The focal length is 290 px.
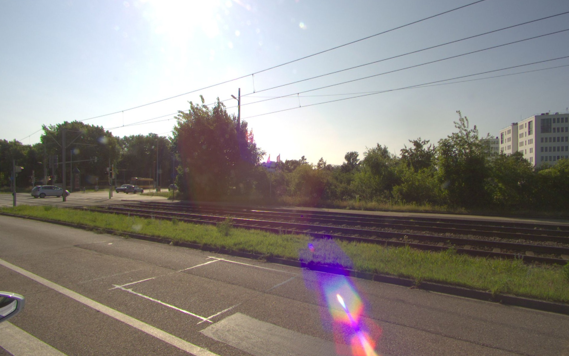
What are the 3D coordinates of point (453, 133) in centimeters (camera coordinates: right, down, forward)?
(1032, -259, 1798)

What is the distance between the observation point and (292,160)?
5047cm

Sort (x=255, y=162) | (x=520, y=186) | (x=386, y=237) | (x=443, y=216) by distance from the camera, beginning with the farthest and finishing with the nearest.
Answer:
(x=255, y=162) > (x=520, y=186) > (x=443, y=216) > (x=386, y=237)

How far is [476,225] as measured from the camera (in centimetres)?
1202

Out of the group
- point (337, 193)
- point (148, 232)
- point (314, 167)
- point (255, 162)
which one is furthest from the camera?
point (255, 162)

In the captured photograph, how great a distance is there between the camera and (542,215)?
50.1 feet

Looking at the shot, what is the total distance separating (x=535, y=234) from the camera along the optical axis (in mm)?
10124

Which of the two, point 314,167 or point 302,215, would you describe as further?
point 314,167

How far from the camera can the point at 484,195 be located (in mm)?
17542

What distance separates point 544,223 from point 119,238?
16.7 m

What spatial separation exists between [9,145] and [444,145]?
10153 centimetres

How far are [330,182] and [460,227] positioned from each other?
48.0 ft

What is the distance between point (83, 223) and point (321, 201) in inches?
626

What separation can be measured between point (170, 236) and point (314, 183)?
57.3 feet

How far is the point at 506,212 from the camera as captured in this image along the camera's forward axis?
53.2 feet

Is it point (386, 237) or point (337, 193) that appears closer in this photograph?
point (386, 237)

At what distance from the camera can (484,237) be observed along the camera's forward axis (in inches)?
375

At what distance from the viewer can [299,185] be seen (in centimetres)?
2599

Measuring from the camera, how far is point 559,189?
618 inches

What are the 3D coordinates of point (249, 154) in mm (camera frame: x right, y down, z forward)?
(-3553, -2270, 29931)

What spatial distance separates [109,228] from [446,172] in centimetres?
1864

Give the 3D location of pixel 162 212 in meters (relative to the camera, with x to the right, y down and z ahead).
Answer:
(-7.34, 1.98, 17.64)

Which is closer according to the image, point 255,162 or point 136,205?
point 136,205
